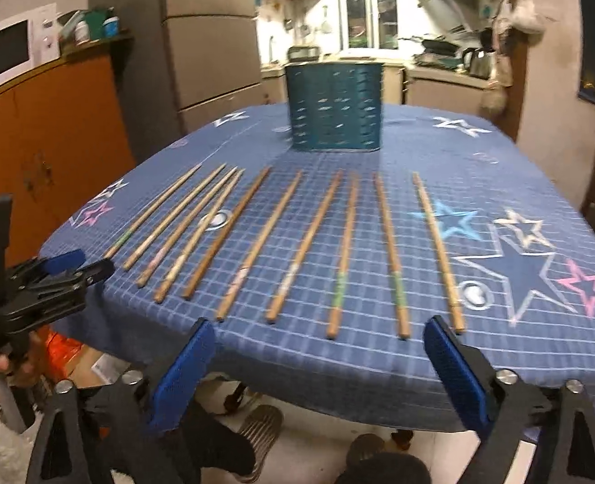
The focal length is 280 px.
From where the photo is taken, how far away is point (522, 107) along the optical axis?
0.89 meters

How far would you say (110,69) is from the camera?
2.275 ft

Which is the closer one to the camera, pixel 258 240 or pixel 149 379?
pixel 149 379

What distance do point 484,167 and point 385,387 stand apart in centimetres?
36.3

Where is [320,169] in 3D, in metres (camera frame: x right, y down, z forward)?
(0.031, -0.096, 0.361)

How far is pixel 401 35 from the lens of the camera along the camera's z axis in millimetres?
2492

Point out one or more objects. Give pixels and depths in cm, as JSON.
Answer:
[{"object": "teal slotted holder", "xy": [334, 106], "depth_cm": 36.9}]

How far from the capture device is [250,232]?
0.26m

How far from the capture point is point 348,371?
14.6 cm

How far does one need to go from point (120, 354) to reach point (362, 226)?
0.33 meters

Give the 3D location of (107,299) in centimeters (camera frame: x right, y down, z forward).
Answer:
(-18.1, 5.4, 21.4)

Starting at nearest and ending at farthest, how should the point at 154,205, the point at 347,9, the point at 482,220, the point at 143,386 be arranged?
the point at 143,386 → the point at 482,220 → the point at 154,205 → the point at 347,9

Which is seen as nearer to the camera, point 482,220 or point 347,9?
point 482,220

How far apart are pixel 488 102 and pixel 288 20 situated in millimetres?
2594

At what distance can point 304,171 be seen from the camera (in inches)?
14.29

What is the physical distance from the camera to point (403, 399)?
0.14 meters

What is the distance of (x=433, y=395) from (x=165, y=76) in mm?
1066

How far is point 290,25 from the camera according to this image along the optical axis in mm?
2537
